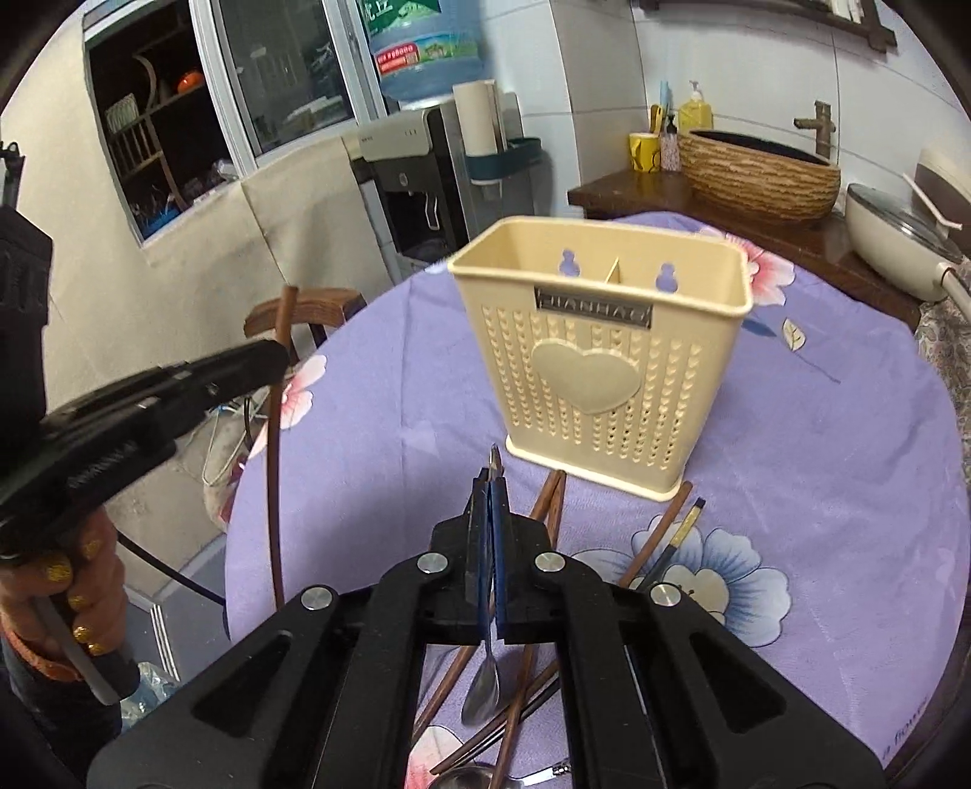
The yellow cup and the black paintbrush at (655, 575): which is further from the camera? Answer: yellow cup
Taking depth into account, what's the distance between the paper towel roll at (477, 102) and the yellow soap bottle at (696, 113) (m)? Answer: 0.607
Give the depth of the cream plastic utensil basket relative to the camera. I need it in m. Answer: 0.163
